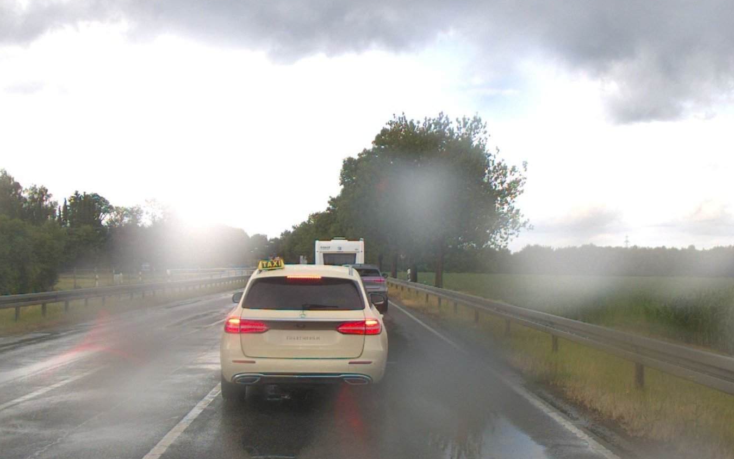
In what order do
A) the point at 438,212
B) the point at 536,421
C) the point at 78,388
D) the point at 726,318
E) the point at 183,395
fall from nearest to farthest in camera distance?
the point at 536,421 → the point at 183,395 → the point at 78,388 → the point at 726,318 → the point at 438,212

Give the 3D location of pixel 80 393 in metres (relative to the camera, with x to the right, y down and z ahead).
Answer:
(-3.32, 1.82, 10.16)

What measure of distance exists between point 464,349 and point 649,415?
7635mm

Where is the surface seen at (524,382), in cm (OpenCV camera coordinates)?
(206, 190, 1137)

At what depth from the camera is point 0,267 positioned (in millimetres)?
51583

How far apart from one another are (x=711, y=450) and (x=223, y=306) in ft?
15.3

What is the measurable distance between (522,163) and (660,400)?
154ft

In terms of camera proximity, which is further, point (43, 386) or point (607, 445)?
point (43, 386)

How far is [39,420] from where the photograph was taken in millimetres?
8625

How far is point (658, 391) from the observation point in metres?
10.2

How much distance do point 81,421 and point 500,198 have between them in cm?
4831

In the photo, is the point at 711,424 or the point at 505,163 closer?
the point at 711,424

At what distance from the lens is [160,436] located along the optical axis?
306 inches

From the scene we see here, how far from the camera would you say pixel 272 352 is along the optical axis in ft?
28.8

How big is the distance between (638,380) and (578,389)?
1023 millimetres

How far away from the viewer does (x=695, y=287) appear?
28939 millimetres

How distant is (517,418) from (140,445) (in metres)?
3.69

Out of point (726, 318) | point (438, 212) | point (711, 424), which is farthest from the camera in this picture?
point (438, 212)

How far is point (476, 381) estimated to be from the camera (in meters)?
11.6

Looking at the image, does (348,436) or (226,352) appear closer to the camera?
(348,436)

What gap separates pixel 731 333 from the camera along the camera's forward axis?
25118 millimetres

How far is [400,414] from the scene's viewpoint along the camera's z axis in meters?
8.73

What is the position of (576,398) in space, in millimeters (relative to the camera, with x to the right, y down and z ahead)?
(2369, 1820, 9885)
